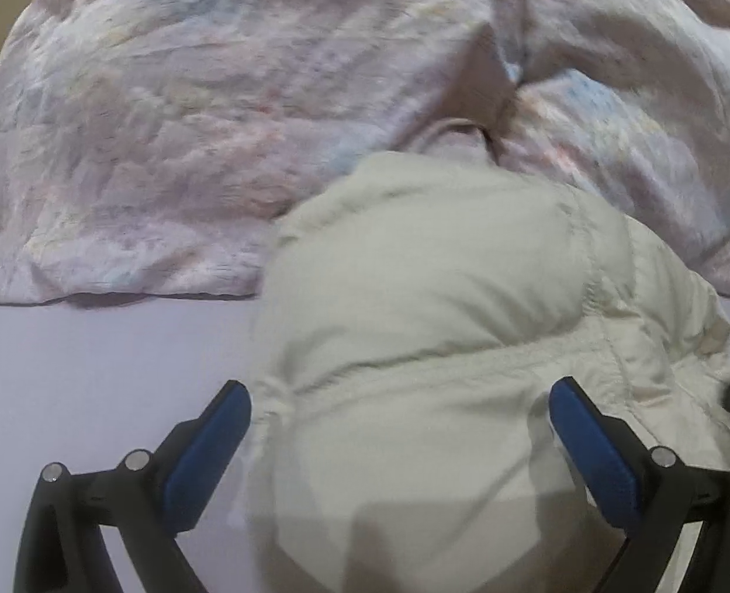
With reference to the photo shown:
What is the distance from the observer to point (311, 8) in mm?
174

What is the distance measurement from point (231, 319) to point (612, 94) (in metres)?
0.34

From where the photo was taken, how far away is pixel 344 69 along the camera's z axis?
195 mm

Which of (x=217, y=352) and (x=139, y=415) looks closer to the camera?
(x=139, y=415)

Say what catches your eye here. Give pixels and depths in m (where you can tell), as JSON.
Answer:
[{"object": "lilac bed sheet", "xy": [111, 359], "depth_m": 0.214}, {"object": "cream puffy quilted jacket", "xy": [438, 346]}, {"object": "crumpled pale pink patterned duvet", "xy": [264, 96], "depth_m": 0.196}]

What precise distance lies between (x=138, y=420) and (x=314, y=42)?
0.846ft

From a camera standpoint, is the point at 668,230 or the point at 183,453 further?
the point at 668,230

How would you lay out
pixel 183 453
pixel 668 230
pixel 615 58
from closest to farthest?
pixel 183 453 < pixel 615 58 < pixel 668 230

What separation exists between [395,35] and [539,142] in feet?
0.42

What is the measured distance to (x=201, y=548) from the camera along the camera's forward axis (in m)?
0.14

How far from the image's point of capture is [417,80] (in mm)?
198

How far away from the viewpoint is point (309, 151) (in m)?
0.21

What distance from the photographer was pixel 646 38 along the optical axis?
0.15m

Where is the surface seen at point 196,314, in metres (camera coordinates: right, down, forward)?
(-0.125, 0.014, 0.246)

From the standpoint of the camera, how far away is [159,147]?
0.20 metres

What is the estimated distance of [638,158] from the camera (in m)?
0.20

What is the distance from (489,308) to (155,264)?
0.24 meters

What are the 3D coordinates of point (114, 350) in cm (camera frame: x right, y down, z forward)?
(-18.9, 4.1, 22.1)
